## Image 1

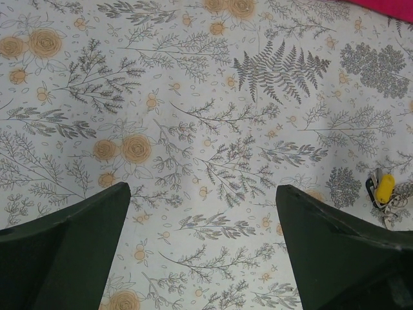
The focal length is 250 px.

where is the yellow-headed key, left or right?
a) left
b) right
b
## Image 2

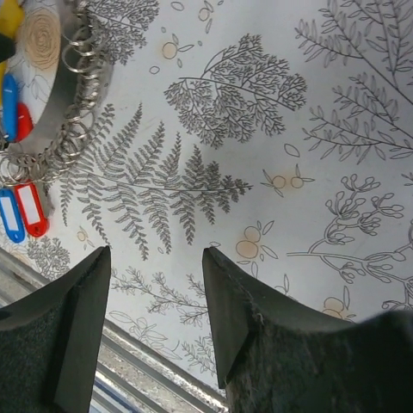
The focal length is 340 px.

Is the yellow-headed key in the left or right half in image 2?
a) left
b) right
a
